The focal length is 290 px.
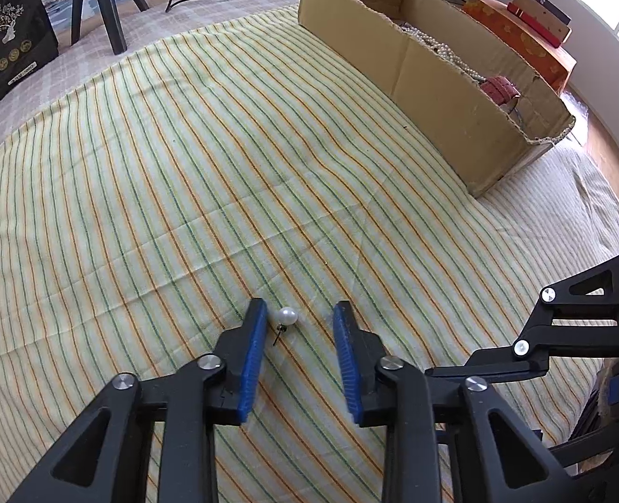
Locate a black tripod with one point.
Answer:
[106,12]

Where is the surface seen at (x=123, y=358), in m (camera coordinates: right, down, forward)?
(-0.084, 0.050, 0.103)

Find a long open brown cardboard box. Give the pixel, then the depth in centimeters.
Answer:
(436, 82), 14.4 centimeters

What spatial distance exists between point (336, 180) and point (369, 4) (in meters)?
0.266

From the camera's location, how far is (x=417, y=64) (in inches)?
5.82

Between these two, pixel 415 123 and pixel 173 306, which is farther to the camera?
pixel 415 123

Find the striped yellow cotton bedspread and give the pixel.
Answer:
(204,175)

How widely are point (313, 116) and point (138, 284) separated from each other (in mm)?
144

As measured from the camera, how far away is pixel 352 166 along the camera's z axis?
6.36 inches

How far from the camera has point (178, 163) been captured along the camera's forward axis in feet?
0.474

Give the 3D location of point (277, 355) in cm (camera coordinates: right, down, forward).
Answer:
(-1.3, 4.5, 11.7)

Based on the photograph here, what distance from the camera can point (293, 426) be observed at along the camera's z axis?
0.107 meters

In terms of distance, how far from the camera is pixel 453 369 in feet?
0.365

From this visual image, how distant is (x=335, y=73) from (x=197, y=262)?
7.02 inches

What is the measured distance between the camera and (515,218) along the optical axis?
0.171 metres

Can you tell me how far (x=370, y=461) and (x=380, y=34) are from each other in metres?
0.256

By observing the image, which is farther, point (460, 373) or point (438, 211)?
point (438, 211)

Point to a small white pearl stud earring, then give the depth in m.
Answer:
(286, 315), 0.122 m

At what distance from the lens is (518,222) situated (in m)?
0.170

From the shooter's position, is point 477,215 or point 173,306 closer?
point 173,306

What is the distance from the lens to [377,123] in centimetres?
17.9
